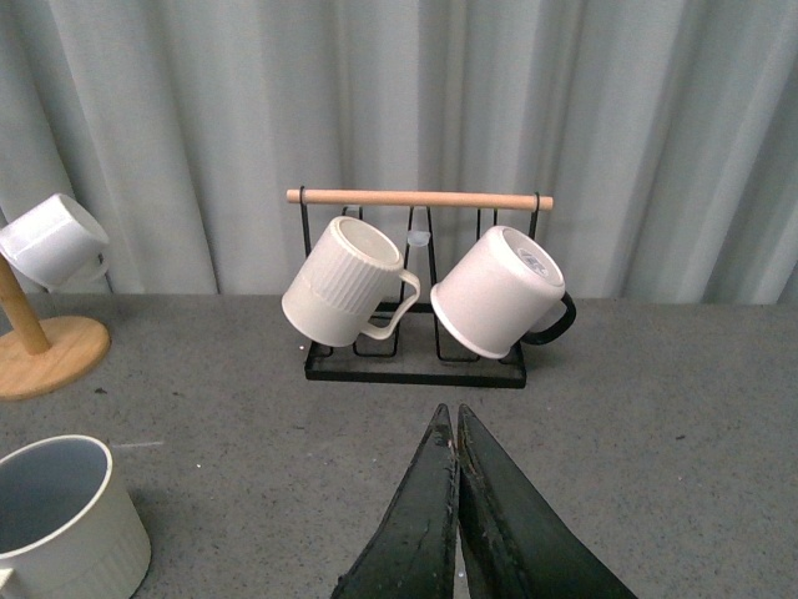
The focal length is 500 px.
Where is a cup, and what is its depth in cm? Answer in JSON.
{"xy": [353, 267], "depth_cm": 41.8}
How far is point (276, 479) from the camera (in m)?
0.407
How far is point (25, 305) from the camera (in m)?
0.505
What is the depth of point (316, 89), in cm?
51.7
